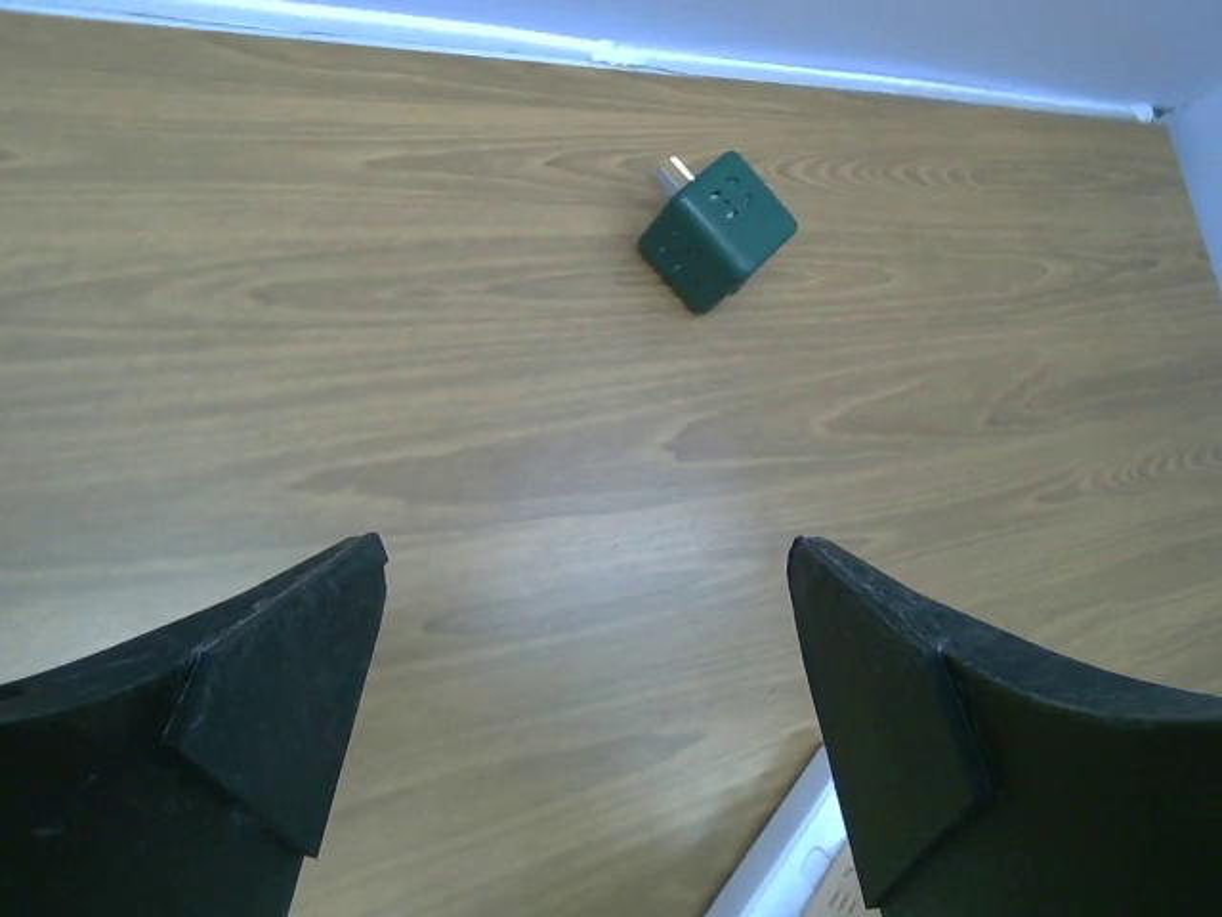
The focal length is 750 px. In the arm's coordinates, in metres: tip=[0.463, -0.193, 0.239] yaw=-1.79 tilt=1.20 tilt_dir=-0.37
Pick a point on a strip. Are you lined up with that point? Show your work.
Strip: at (793, 870)
Where the gripper would land if lowered vertically: (436, 629)
Offset right in the picture ≈ 0.169 m
Offset up in the picture ≈ -0.110 m
Picture right, in the arm's axes = (cos(yaw), sin(yaw)) = (cos(-1.79), sin(-1.79)) = (-0.217, -0.976)
Picture up, in the arm's axes = (-sin(yaw), cos(yaw)) = (0.976, -0.217)
Move = offset right · picture right + offset up · picture up = 0.169 · (-0.217, -0.976) + (-0.110) · (0.976, -0.217) = (-0.144, -0.141) m
Target = tip + move = (0.463, -0.193) + (-0.144, -0.141) = (0.319, -0.334) m
Length of the move = √((-0.144)² + (-0.141)²) = 0.202 m
Lined up (within 0.02 m)? 0.202 ≥ 0.02, so no
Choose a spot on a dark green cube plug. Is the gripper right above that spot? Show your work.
Dark green cube plug: at (716, 230)
Where the gripper would land if lowered vertically: (436, 629)
Offset right in the picture ≈ 0.118 m
Offset up in the picture ≈ 0.196 m
Picture right, in the arm's axes = (cos(yaw), sin(yaw)) = (cos(-1.79), sin(-1.79)) = (-0.217, -0.976)
Picture up, in the arm's axes = (-sin(yaw), cos(yaw)) = (0.976, -0.217)
Move = offset right · picture right + offset up · picture up = 0.118 · (-0.217, -0.976) + 0.196 · (0.976, -0.217) = (0.166, -0.158) m
Target = tip + move = (0.463, -0.193) + (0.166, -0.158) = (0.629, -0.351) m
Length of the move = √(0.166² + (-0.158)²) = 0.229 m
Lined up (within 0.02 m)? 0.229 ≥ 0.02, so no
